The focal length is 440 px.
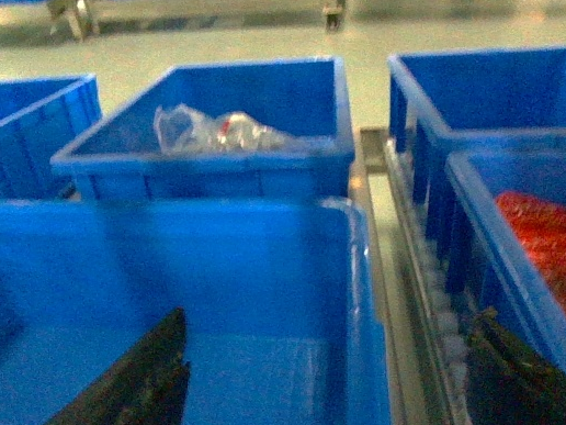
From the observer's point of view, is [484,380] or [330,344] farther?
[330,344]

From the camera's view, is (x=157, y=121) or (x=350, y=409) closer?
(x=350, y=409)

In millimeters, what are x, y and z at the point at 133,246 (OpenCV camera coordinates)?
(-136, 31, 399)

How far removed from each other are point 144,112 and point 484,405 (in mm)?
742

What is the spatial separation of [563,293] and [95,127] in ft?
1.895

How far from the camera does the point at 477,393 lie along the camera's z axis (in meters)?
0.088

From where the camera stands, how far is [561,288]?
0.367 m

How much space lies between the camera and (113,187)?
1.692 feet

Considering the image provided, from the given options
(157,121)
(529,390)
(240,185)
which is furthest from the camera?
(157,121)

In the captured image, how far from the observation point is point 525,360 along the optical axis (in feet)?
0.276

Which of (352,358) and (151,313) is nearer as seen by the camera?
(352,358)

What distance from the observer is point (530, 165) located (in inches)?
17.57

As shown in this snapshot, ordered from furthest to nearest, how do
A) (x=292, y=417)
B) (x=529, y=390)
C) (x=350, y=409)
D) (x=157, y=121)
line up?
(x=157, y=121) > (x=292, y=417) > (x=350, y=409) > (x=529, y=390)

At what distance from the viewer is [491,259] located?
1.021 ft

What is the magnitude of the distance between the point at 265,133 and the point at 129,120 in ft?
0.855

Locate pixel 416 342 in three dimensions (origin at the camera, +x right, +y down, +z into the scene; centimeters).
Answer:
(16.1, 15.7, 52.7)

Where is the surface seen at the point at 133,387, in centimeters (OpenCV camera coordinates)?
(-2.5, 3.0, 7.4)

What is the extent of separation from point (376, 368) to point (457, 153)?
29.7 cm

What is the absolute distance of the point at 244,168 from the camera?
47.7 cm

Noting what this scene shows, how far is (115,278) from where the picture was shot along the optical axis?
0.424 metres

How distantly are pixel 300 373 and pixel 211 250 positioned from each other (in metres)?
0.139

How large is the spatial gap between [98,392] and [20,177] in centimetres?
75.0

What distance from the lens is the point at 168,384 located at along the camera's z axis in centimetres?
8.0
